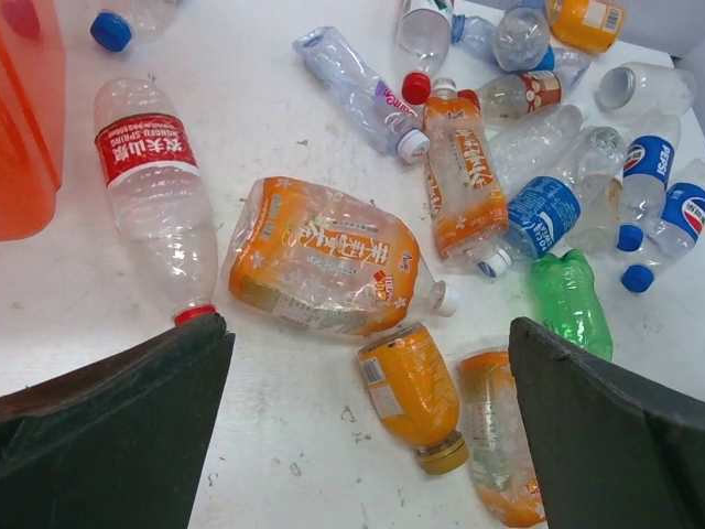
[request] Say how far the crumpled orange-labelled bottle @ (321, 259) is from point (524, 168).
[reply] about 272 millimeters
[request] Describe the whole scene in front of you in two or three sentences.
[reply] Many empty plastic bottles are scattered over a scuffed white surface, most of them clear, with labels in orange, red and blue. A green bottle lies toward the right, and part of a red-orange container shows at the upper left. Two dark gripper fingers reach in from the lower corners.
[request] Tell me the distance from the camera to point (314, 249).
[reply] about 378 millimeters
[request] distance camera the crumpled orange-labelled bottle @ (321, 259)
[reply] about 378 millimeters
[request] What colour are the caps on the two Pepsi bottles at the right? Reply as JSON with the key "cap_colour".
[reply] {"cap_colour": "blue"}
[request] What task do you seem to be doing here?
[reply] I seem to be picking up or sorting used plastic bottles.
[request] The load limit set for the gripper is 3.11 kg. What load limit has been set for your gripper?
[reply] My gripper's load limit is set to 3.11 kg.
[request] Along the viewing direction, how far away is point (101, 392)?
[reply] about 87 millimeters
